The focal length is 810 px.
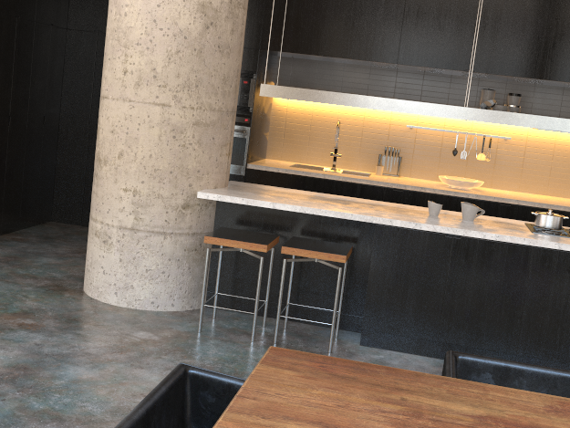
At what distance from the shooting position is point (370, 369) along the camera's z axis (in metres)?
3.04

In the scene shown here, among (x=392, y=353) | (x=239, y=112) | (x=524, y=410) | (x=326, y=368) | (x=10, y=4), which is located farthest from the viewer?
(x=239, y=112)

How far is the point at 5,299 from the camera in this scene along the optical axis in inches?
235

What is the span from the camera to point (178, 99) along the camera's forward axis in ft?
19.4

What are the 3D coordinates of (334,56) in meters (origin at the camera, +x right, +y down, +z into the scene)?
(0.51, -1.64, 8.39)

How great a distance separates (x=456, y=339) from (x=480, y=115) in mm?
1598

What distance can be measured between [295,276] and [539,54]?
365cm

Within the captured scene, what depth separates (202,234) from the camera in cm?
623

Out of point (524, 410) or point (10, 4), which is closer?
point (524, 410)

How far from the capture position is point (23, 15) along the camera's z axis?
26.0ft

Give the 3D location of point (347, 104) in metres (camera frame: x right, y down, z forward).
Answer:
(0.46, -0.80, 5.91)

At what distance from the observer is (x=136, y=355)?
5.12m

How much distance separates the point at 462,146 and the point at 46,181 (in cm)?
471

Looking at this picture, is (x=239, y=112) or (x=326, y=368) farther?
(x=239, y=112)

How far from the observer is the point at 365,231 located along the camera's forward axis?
20.1 ft

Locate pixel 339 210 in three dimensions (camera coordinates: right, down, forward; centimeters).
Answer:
(40, -3, 587)

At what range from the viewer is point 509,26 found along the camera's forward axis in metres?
8.05

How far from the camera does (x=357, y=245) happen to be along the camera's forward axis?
6143 millimetres

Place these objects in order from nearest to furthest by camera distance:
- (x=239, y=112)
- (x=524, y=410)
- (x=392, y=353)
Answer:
(x=524, y=410)
(x=392, y=353)
(x=239, y=112)

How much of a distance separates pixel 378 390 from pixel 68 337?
303cm

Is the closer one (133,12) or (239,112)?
(133,12)

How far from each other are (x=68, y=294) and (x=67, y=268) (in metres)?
0.84

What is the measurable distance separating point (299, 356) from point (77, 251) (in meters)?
5.19
